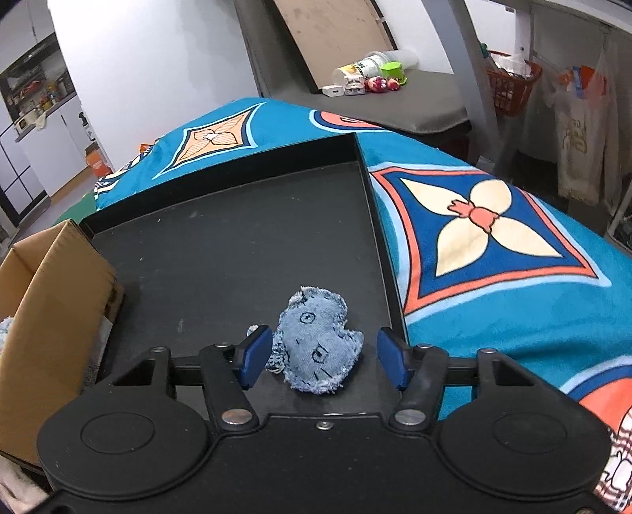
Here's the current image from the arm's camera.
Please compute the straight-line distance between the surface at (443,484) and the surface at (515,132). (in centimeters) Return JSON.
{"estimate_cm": 73}
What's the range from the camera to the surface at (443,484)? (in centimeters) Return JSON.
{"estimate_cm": 4}
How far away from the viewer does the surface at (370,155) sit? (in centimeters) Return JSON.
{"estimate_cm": 30}
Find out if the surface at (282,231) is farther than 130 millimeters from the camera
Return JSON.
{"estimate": true}
